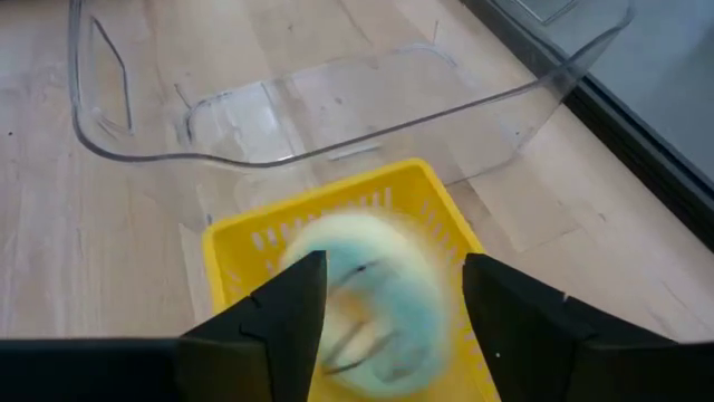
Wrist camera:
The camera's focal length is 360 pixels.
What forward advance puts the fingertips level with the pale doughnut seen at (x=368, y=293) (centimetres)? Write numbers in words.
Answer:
two centimetres
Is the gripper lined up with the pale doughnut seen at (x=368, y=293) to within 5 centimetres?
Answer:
yes
